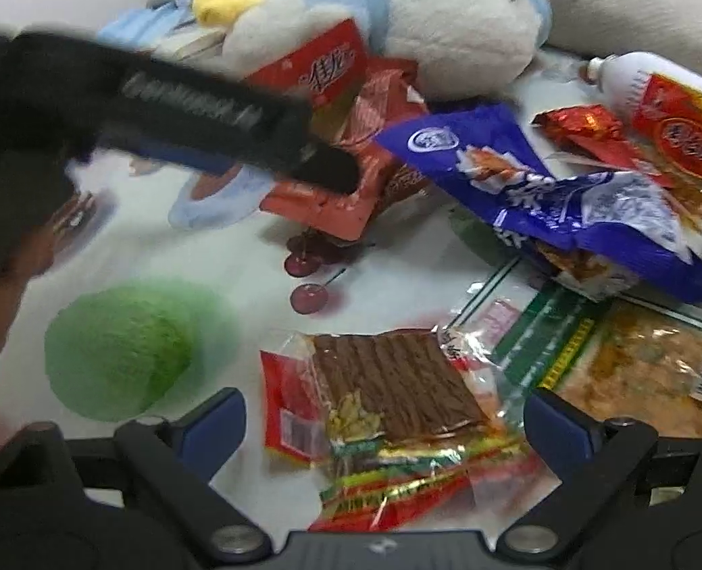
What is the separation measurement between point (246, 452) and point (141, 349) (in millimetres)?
82

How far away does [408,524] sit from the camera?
154 mm

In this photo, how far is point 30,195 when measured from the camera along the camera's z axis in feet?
0.436

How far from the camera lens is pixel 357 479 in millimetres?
157

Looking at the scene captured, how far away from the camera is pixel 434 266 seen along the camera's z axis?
9.60 inches

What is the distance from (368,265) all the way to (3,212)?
0.555 feet

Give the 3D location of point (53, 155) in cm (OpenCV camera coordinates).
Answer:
(-9.1, -3.8, 13.0)

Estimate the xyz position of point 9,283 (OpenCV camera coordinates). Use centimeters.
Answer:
(-11.8, 0.0, 14.5)

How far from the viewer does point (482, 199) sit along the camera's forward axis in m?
0.213

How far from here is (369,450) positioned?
0.162m

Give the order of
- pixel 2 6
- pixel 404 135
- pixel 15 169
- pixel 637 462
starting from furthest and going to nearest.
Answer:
1. pixel 2 6
2. pixel 404 135
3. pixel 15 169
4. pixel 637 462

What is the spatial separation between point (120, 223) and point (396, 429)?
0.761ft

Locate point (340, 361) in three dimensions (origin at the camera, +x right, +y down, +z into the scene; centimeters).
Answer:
(-0.4, 2.9, 19.2)

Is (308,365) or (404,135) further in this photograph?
(404,135)

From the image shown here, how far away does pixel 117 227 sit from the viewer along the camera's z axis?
30.1 centimetres

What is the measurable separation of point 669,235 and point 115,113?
0.706 ft

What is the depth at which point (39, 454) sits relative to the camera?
74 mm

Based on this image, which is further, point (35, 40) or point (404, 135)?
point (404, 135)

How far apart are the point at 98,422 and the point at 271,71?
221mm

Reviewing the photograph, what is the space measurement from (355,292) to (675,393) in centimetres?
15.0

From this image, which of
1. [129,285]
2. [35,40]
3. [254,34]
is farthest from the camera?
[254,34]

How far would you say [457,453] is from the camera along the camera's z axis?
0.161 meters

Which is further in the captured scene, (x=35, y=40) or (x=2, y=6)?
(x=2, y=6)
